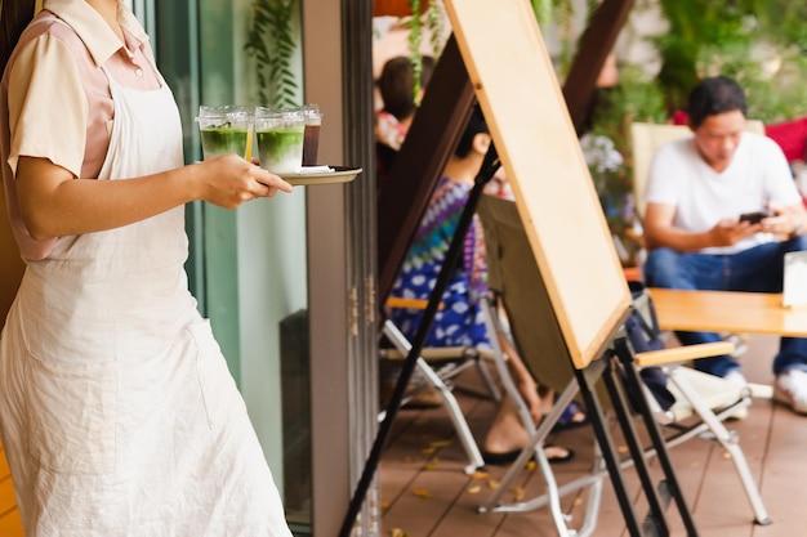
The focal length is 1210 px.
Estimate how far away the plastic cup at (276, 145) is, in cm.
179.4
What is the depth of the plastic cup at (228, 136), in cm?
174.0
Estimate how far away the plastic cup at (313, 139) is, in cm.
192.2
